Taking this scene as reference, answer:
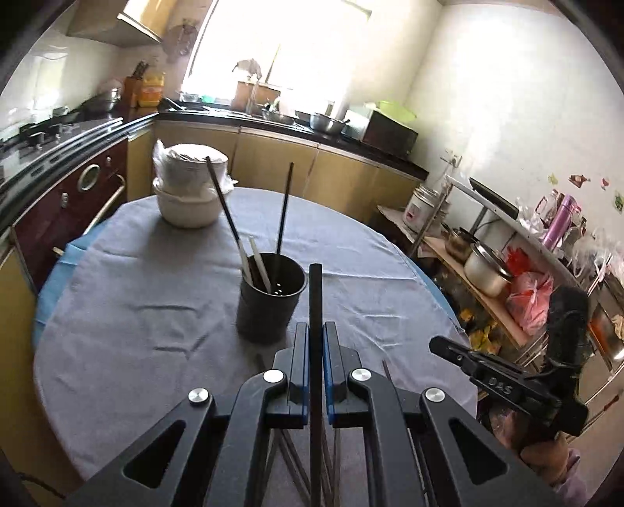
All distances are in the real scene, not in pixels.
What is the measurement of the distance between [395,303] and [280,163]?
0.981 m

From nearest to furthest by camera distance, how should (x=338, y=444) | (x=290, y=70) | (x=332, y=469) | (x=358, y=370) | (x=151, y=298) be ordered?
(x=358, y=370) → (x=332, y=469) → (x=338, y=444) → (x=151, y=298) → (x=290, y=70)

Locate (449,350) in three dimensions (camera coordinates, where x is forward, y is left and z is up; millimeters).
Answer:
(188, -128, -77)

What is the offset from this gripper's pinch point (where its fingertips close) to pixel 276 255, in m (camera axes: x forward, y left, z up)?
(0.183, 0.046, 0.051)

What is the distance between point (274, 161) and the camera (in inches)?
45.23

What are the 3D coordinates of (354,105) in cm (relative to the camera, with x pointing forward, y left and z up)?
(145.5, -31.6, 119.3)

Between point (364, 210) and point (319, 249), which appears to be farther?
point (364, 210)

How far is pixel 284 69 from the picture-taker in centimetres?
128.6

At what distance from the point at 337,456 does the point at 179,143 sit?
4.127ft

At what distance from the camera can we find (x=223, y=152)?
102.6 centimetres

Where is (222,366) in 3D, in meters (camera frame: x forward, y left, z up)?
(0.271, 0.112, -0.124)

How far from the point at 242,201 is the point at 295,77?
4.624ft

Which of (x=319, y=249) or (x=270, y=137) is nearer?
(x=319, y=249)

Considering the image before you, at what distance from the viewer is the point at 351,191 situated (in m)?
1.414

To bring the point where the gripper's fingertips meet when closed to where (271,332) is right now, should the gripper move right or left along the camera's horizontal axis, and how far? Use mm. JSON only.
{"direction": "left", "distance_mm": 53}

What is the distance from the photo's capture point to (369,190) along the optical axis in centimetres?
144.5

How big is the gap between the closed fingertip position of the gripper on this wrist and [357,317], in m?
0.306

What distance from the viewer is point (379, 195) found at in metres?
1.497

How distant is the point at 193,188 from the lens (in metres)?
0.401

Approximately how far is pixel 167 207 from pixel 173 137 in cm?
77.2

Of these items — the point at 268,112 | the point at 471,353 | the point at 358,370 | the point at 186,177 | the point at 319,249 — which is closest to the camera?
the point at 358,370

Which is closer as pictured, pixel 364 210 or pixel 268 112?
pixel 268 112

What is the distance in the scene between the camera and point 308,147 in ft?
3.789

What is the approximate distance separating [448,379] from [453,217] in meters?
1.230

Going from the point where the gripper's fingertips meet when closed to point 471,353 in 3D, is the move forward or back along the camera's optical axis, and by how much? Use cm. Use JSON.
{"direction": "forward", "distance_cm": 3.2}

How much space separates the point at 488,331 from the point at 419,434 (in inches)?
38.97

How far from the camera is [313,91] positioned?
146.6 centimetres
